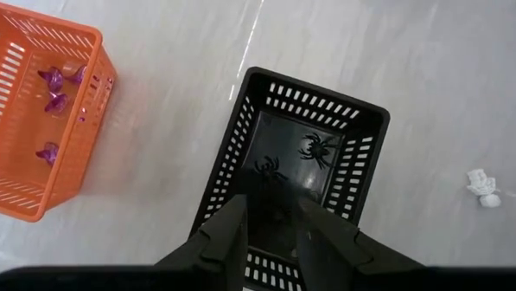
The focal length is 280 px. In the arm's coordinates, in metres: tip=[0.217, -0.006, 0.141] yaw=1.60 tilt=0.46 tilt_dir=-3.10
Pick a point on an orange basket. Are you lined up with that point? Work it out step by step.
Orange basket: pixel (22, 42)
Going straight down, the gripper lands at: (258, 198)
Gap right in the picture ≈ -0.217 m
Gap up in the picture ≈ 0.144 m
Picture right, in the arm's axes = (cos(yaw), sin(yaw)) = (cos(1.60), sin(1.60)) = (-0.029, 1.000)
Picture up, in the arm's axes = (-sin(yaw), cos(yaw)) = (-1.000, -0.029)
Move = gap right × picture right + gap up × picture up = -0.217 × (-0.029, 1.000) + 0.144 × (-1.000, -0.029) = (-0.138, -0.221) m
New position = tip + move = (0.217, -0.006) + (-0.138, -0.221) = (0.079, -0.227) m
Distance to move = √((-0.138)² + (-0.221)²) = 0.261 m
Lined up (within 0.02 m)? 0.261 ≥ 0.02, so no
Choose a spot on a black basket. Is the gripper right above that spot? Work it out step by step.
Black basket: pixel (305, 134)
Going straight down, the gripper lands at: (258, 198)
Gap right in the picture ≈ 0.043 m
Gap up in the picture ≈ 0.058 m
Picture right, in the arm's axes = (cos(yaw), sin(yaw)) = (cos(1.60), sin(1.60)) = (-0.029, 1.000)
Picture up, in the arm's axes = (-sin(yaw), cos(yaw)) = (-1.000, -0.029)
Move = gap right × picture right + gap up × picture up = 0.043 × (-0.029, 1.000) + 0.058 × (-1.000, -0.029) = (-0.059, 0.041) m
New position = tip + move = (0.217, -0.006) + (-0.059, 0.041) = (0.158, 0.035) m
Distance to move = √((-0.059)² + 0.041²) = 0.072 m
Lined up (within 0.02 m)? 0.072 ≥ 0.02, so no
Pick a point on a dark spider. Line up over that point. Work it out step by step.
Dark spider: pixel (316, 151)
Going straight down, the gripper lands at: (258, 198)
Gap right in the picture ≈ 0.053 m
Gap up in the picture ≈ 0.041 m
Picture right, in the arm's axes = (cos(yaw), sin(yaw)) = (cos(1.60), sin(1.60)) = (-0.029, 1.000)
Picture up, in the arm's axes = (-sin(yaw), cos(yaw)) = (-1.000, -0.029)
Move = gap right × picture right + gap up × picture up = 0.053 × (-0.029, 1.000) + 0.041 × (-1.000, -0.029) = (-0.043, 0.052) m
New position = tip + move = (0.217, -0.006) + (-0.043, 0.052) = (0.174, 0.046) m
Distance to move = √((-0.043)² + 0.052²) = 0.067 m
Lined up to begin with (within 0.02 m)? 0.067 ≥ 0.02, so no
